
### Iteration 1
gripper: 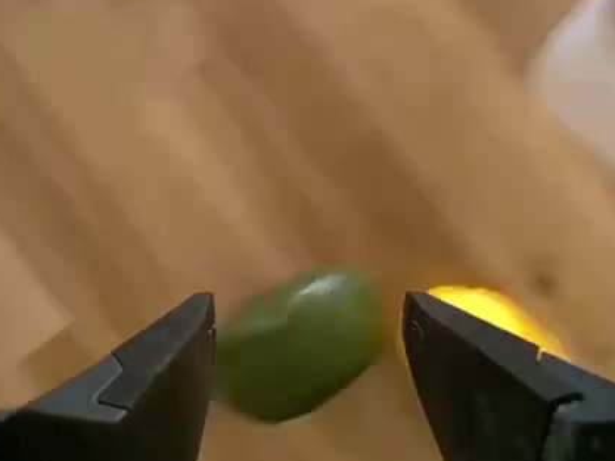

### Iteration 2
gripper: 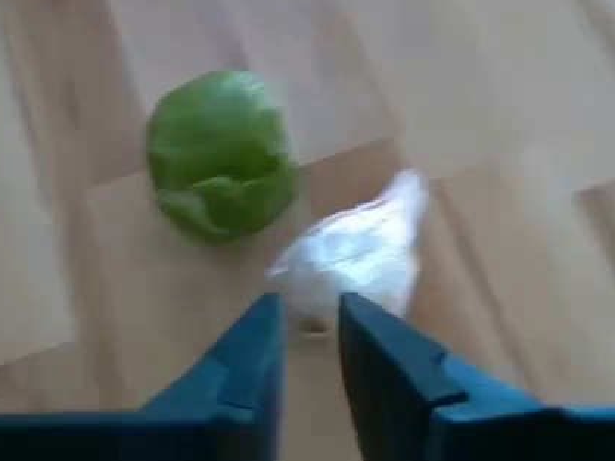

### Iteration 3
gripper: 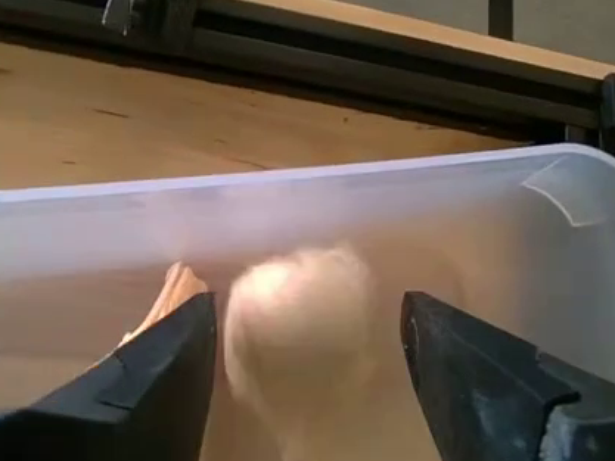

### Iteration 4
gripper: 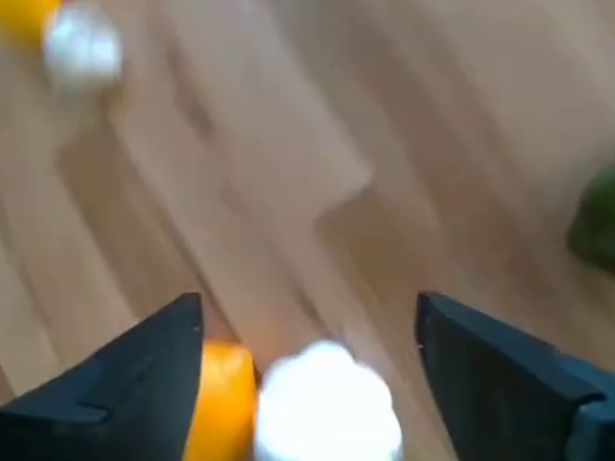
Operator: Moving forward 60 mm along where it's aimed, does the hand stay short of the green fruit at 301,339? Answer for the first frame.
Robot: No
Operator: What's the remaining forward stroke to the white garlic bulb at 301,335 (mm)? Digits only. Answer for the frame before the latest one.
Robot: 27
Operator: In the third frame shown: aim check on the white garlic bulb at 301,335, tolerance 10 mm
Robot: No
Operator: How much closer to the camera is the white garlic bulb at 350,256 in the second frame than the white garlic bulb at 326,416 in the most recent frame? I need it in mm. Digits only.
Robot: 27
